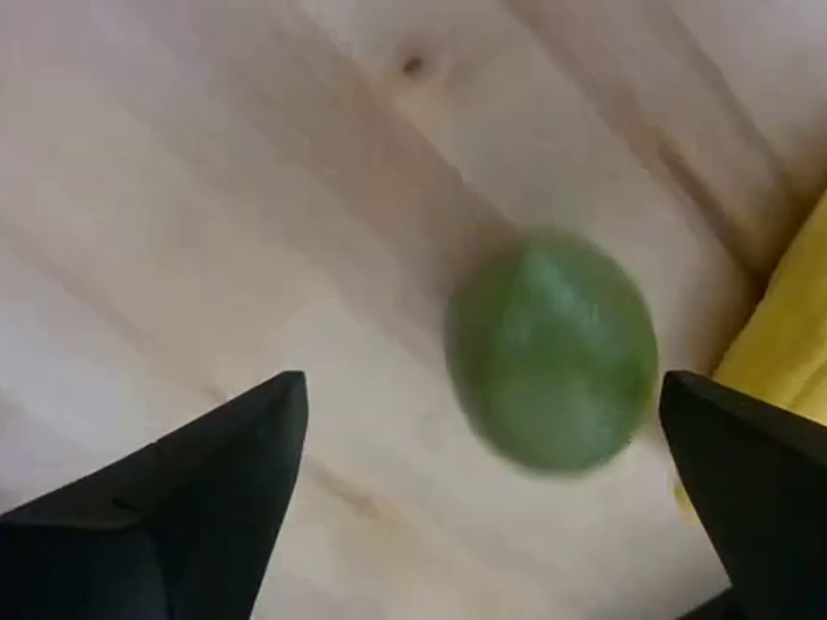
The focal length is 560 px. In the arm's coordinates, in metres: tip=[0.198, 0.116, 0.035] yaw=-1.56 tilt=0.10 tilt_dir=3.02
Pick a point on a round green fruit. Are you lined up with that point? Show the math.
Round green fruit: pixel (552, 352)
Spot straight below the gripper: (488, 316)
Offset right in the image ≈ 0.015 m
Offset up in the image ≈ -0.007 m
Image right, in the arm's axes = (cos(yaw), sin(yaw)) = (cos(-1.56), sin(-1.56)) = (0.011, -1.000)
Image up, in the arm's axes = (-sin(yaw), cos(yaw)) = (1.000, 0.011)
Move = offset right × image right + offset up × image up = 0.015 × (0.011, -1.000) + (-0.007) × (1.000, 0.011) = (-0.007, -0.015) m
Goal = tip + move = (0.198, 0.116) + (-0.007, -0.015) = (0.191, 0.101) m
Distance to move = √((-0.007)² + (-0.015)²) = 0.017 m
Lined up (within 0.02 m)? 0.017 < 0.02, so yes
